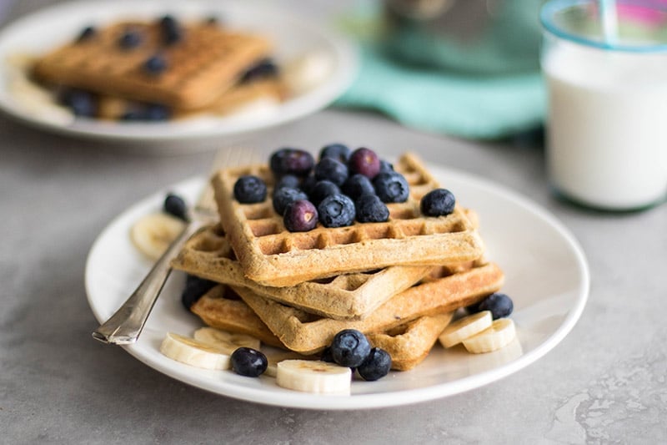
The metal fork and the spot at pixel (115, 80): which of them is farther from the lens? Answer: spot at pixel (115, 80)
Guess how far the banana slice at (313, 376) is from the lens. Answer in cm. Number only. Answer: 48.6
Does the camera see the golden brown waffle at (384, 316) from a shorter distance than the spot at pixel (493, 233)? Yes or no? Answer: yes
How much depth separates the spot at pixel (638, 345) from the spot at pixel (635, 109), in cm? Number only. Answer: 9.1
